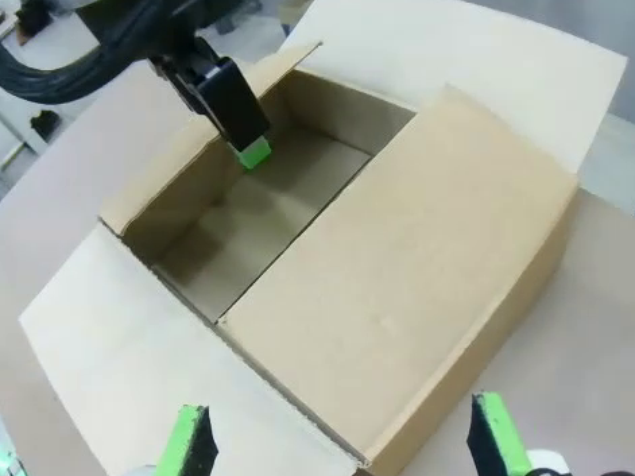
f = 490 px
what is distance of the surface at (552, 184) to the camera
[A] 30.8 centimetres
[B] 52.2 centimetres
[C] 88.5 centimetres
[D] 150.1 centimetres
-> [A] 30.8 centimetres
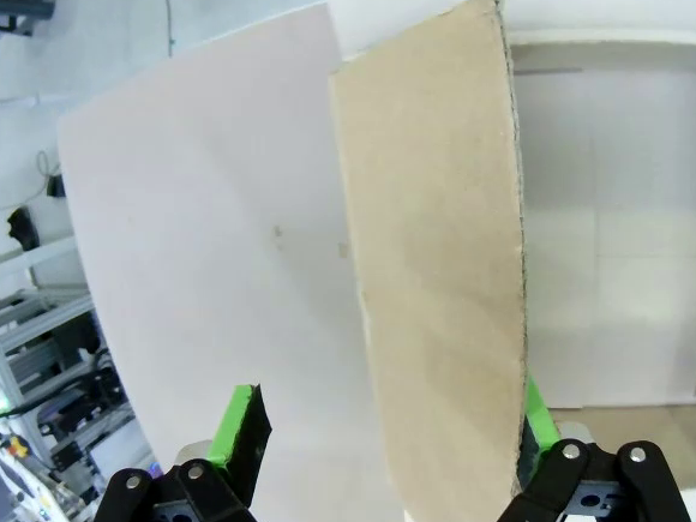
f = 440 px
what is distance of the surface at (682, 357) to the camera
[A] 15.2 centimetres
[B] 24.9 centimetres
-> [B] 24.9 centimetres
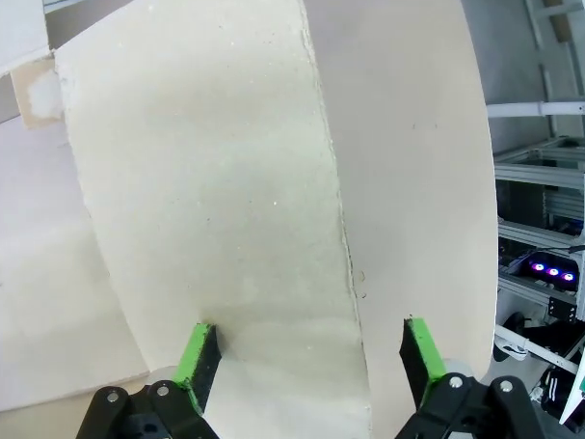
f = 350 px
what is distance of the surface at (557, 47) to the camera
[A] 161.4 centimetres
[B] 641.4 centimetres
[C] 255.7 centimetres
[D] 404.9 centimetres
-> [A] 161.4 centimetres
